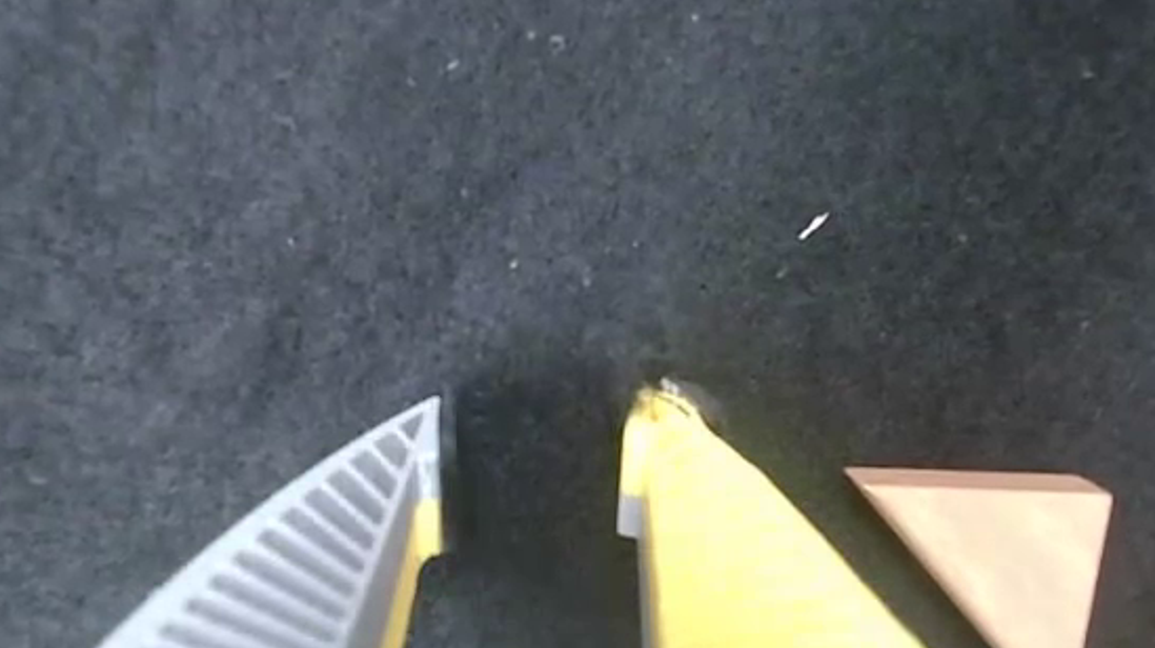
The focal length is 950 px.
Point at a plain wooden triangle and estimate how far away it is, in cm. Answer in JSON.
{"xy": [998, 560], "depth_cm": 12.7}
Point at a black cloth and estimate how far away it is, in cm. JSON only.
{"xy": [484, 45], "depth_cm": 11.6}
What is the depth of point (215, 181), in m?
0.117
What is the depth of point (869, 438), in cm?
12.8
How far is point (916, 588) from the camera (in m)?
0.133
